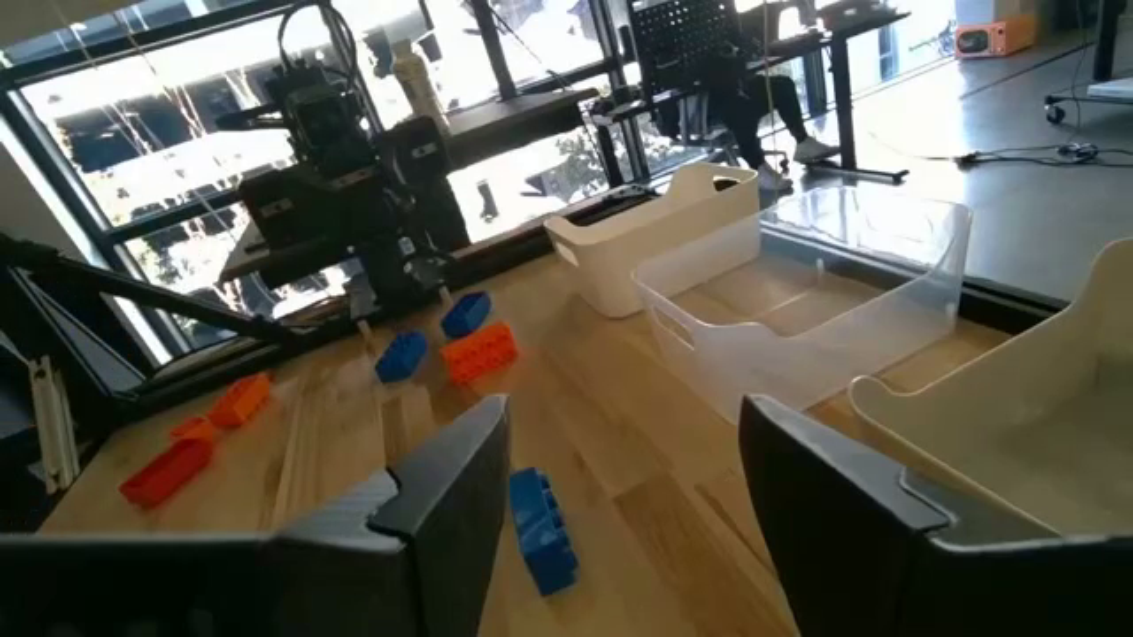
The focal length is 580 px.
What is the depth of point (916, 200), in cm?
41.7
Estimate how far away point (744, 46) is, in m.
2.60
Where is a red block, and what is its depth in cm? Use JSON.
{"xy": [147, 489], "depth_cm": 48.0}
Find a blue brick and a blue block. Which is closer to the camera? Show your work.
Blue brick: at (540, 531), depth: about 29.0 cm
Blue block: at (466, 315), depth: about 61.1 cm
Comparison: 29.0 < 61.1
Closer: blue brick
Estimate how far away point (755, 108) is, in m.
3.23
